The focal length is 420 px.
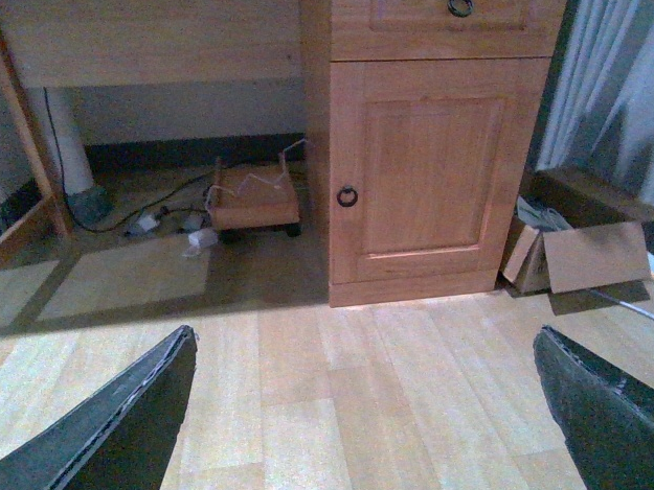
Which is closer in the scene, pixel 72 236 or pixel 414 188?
pixel 414 188

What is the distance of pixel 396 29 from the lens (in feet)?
2.264

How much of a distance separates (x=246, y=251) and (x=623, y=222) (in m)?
0.963

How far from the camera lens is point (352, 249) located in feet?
2.924

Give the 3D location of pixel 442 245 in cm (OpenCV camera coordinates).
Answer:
(25.3, 0.0, 91.7)

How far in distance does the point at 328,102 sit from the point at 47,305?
2.782ft

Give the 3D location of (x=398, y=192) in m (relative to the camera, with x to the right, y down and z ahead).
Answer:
(0.144, -0.105, 0.841)

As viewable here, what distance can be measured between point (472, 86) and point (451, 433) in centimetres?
61.0

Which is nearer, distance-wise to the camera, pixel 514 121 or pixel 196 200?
pixel 514 121

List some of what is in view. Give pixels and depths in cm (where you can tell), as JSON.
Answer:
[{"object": "cupboard door", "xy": [416, 166], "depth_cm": 82.0}, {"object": "opened cardboard box", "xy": [579, 260]}]

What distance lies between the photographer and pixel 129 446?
0.073m

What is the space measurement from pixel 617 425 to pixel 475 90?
785mm

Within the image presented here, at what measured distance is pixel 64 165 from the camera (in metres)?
1.294

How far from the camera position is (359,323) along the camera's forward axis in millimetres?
932

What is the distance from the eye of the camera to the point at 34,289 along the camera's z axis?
42.66 inches

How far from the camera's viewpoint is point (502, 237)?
929 millimetres

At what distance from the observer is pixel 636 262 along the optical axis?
2.984 ft

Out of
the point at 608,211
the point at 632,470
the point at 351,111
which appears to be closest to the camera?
the point at 632,470
